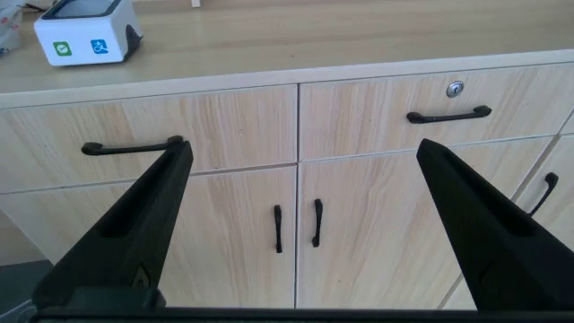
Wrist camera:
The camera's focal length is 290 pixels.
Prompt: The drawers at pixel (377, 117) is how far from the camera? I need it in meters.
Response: 0.444 meters

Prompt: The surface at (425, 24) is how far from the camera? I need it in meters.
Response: 0.504 meters

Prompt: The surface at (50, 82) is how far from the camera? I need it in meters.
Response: 0.360 meters

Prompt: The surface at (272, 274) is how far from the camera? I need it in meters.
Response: 0.699 meters

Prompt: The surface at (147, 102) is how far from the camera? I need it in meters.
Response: 0.366 meters

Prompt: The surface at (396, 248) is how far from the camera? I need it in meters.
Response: 0.717 meters

